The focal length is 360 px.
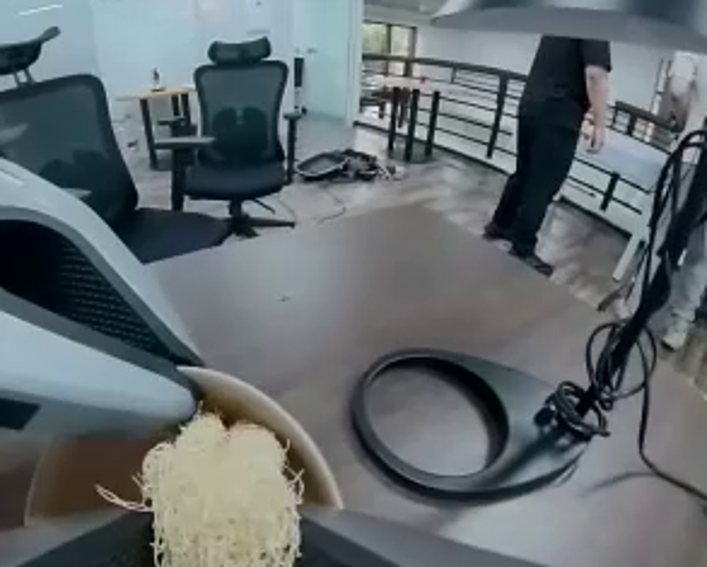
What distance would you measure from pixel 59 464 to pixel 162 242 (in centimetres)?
109.7

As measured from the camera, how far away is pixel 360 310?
1.347 feet

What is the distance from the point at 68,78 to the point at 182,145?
1.685ft

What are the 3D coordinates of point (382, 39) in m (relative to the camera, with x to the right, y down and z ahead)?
(0.569, -3.266, 4.721)

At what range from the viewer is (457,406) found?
0.32 m

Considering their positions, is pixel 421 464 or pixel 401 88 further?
pixel 401 88

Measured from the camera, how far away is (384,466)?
25.5 centimetres

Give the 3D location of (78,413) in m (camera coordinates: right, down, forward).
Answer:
(-0.069, 0.034, 0.072)

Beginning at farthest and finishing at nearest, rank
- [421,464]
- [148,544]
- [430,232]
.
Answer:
1. [430,232]
2. [421,464]
3. [148,544]

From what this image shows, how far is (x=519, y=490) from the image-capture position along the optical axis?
0.858 ft

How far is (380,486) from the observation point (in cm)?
24.4

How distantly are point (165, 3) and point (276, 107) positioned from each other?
2.42 metres

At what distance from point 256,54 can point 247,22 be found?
7.611 feet

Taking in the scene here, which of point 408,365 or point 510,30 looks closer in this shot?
point 408,365

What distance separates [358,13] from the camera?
13.249 ft

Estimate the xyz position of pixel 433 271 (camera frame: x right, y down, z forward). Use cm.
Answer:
(10.5, -1.6, 50.7)

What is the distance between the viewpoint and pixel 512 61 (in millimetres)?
3794

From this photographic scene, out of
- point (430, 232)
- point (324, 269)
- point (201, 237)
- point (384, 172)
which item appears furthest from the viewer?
point (384, 172)

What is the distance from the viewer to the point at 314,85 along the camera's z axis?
14.832ft

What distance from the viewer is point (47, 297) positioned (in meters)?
0.10

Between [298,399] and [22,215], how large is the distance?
0.818ft

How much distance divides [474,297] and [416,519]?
0.29 m

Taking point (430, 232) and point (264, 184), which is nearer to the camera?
point (430, 232)
